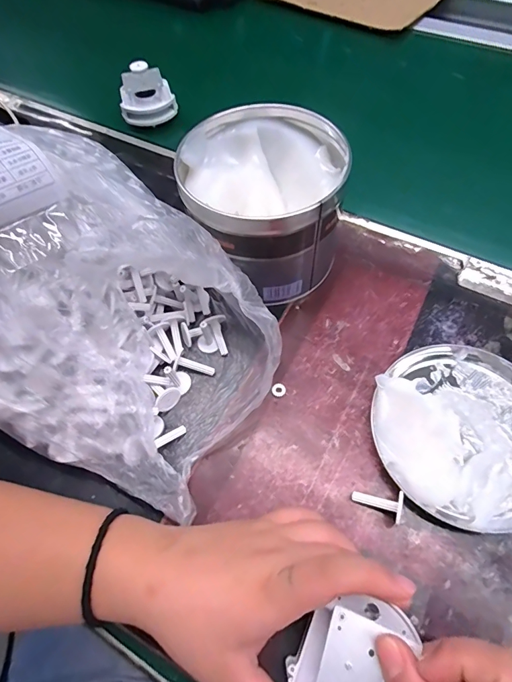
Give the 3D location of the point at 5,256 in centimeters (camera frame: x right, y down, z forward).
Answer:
(-15.9, -5.4, 24.4)

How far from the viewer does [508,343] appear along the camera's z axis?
312 mm

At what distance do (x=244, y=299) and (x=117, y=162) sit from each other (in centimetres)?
17.3

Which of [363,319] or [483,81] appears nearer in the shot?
[363,319]

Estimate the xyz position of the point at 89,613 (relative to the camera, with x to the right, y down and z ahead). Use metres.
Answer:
(-0.086, 0.142, 0.200)

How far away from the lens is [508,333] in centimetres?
31.6

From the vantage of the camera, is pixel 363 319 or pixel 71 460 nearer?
pixel 71 460

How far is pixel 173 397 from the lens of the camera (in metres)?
0.290

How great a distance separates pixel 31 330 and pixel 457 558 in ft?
1.027

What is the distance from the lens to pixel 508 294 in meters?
0.335

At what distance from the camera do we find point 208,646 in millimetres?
182

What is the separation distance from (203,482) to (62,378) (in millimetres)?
124

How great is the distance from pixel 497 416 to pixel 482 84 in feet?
1.660

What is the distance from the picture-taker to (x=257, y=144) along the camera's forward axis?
0.328 m

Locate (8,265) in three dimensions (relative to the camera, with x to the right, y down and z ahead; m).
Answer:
(-0.157, -0.048, 0.244)

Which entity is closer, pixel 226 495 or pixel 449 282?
pixel 226 495

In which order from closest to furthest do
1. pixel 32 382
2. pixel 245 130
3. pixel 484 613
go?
pixel 484 613 → pixel 32 382 → pixel 245 130

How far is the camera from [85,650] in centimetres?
36.1

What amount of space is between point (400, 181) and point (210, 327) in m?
0.520

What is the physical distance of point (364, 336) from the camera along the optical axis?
0.320 meters

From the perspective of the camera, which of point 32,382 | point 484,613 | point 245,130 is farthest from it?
point 245,130

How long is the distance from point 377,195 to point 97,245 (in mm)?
570

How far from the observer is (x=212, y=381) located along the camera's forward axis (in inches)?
12.08
